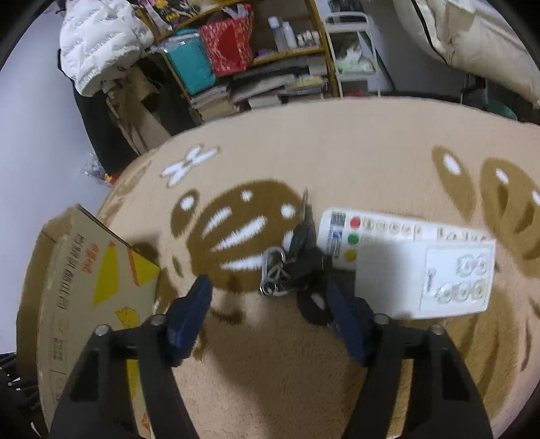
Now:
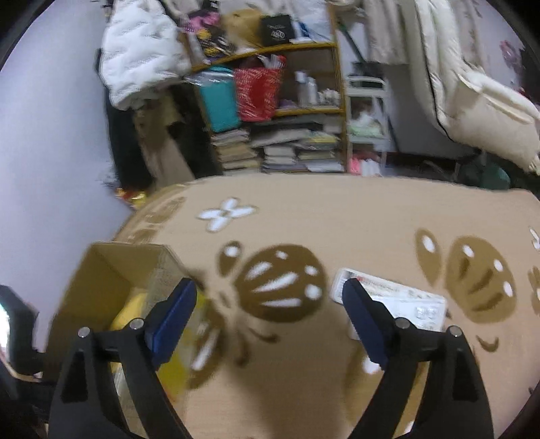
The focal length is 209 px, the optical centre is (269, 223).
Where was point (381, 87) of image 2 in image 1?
[364, 20]
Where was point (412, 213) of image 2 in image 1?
[422, 130]
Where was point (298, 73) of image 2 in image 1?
[270, 19]
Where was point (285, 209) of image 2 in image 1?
[255, 142]
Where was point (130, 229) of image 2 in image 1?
[105, 207]
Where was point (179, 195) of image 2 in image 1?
[148, 160]
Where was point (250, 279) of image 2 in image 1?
[207, 234]
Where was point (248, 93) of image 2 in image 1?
[217, 47]
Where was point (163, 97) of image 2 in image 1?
[131, 73]
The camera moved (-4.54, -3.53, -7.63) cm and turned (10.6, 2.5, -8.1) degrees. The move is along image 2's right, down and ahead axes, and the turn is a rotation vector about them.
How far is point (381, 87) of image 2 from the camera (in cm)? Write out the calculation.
Same point in image 1: (364, 20)
Lens distortion: too large to triangulate
Estimated depth ≈ 66.1 cm
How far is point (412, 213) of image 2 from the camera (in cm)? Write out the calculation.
Same point in image 1: (422, 130)
Lens distortion: too large to triangulate
Estimated depth ≈ 28.9 cm
